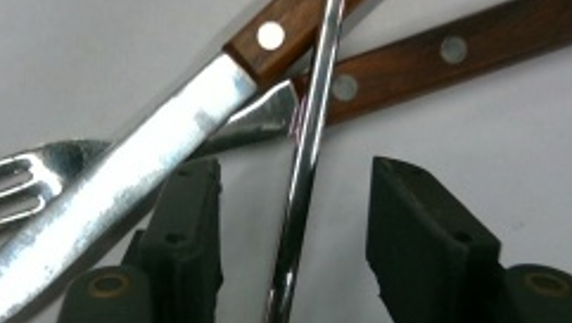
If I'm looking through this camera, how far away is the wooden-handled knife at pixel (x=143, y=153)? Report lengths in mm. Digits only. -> 114
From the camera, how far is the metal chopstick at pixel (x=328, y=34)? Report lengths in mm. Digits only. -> 117
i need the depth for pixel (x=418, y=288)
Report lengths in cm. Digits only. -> 8.0
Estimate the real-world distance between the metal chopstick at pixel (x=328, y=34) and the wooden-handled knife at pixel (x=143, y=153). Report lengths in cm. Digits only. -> 4.9
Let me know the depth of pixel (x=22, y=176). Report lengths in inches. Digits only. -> 4.6
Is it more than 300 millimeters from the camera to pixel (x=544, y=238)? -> no
